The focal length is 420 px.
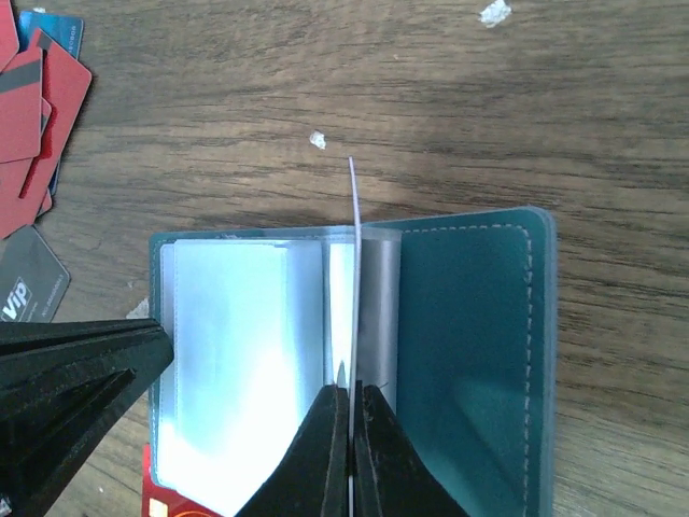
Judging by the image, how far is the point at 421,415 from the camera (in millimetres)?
120

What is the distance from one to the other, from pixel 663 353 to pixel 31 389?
167 mm

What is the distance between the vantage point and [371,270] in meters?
0.117

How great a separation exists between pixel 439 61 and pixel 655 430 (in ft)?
0.369

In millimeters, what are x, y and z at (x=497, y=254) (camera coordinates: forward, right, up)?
(109, 41, 1)

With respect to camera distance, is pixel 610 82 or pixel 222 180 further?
pixel 222 180

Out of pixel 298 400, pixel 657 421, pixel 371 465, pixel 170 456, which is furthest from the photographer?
pixel 170 456

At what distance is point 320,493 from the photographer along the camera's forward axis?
55 millimetres

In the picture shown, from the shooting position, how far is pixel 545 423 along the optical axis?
10.6 centimetres

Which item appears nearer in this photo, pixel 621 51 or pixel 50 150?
pixel 621 51

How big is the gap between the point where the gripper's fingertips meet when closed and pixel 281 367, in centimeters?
4.0

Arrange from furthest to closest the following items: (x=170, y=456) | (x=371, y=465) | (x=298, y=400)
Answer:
(x=170, y=456)
(x=298, y=400)
(x=371, y=465)

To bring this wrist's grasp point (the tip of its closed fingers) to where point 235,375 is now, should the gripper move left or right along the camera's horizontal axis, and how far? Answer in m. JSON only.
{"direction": "left", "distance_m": 0.037}

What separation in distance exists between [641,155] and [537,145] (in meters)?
0.024

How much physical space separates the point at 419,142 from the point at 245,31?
0.081 metres

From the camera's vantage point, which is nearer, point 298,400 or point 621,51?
point 621,51

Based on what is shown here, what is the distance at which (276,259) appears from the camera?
12.8 centimetres

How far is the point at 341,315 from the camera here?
128 millimetres

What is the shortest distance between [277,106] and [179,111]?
48mm

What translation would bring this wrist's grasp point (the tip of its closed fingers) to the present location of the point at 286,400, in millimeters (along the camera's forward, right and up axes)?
(34, -19, -9)

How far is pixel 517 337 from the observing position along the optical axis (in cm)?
10.7

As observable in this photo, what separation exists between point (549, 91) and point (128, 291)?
177 mm

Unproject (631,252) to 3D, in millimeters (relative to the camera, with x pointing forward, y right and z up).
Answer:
(103, 71, 1)

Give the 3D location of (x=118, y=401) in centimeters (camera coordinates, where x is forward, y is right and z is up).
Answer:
(14.5, -7.8, -5.0)

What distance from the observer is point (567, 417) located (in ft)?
0.360

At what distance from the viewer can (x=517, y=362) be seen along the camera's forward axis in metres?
0.107

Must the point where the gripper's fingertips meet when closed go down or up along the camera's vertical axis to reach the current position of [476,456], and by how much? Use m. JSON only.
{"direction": "down", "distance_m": 0.020}
